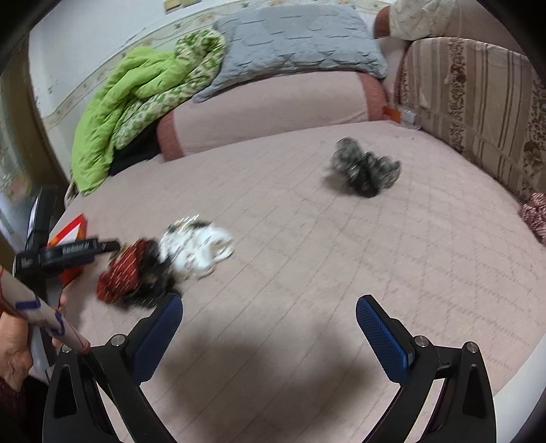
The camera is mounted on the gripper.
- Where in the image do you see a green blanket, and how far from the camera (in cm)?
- (123, 102), 55.0 centimetres
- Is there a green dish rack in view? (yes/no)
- No.
